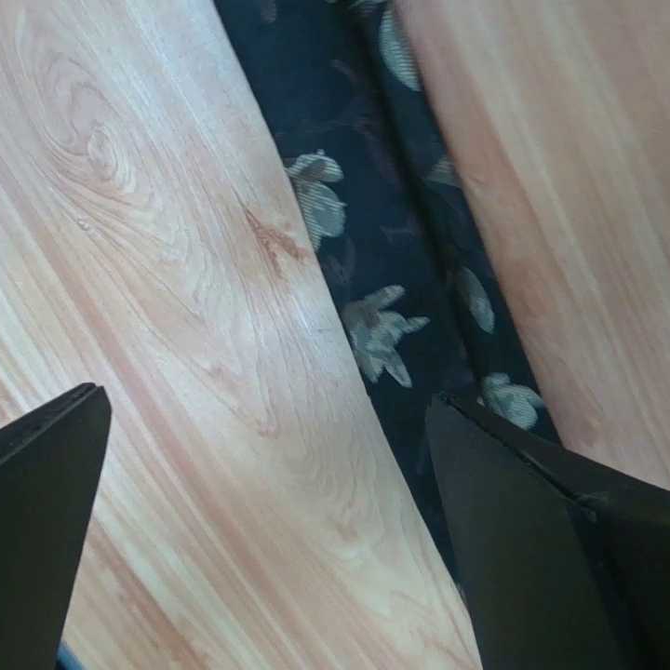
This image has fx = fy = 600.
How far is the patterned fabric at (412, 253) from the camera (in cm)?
16.7
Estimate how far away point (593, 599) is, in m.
0.073
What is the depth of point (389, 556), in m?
0.220
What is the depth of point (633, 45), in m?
0.143
